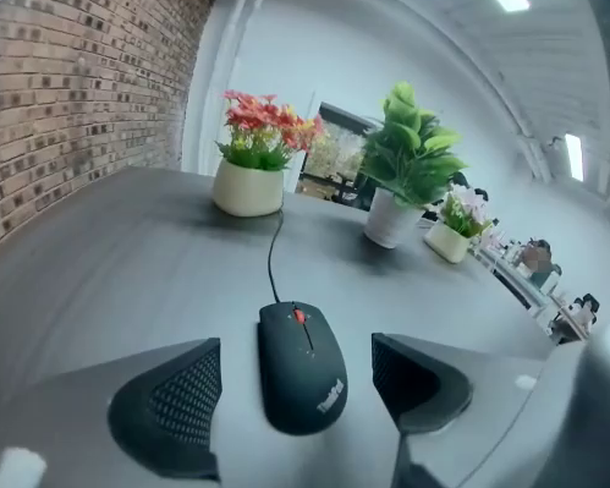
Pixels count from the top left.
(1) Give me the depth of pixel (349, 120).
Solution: 2.082 meters
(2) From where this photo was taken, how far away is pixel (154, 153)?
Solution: 1.207 meters
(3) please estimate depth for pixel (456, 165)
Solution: 0.299 meters
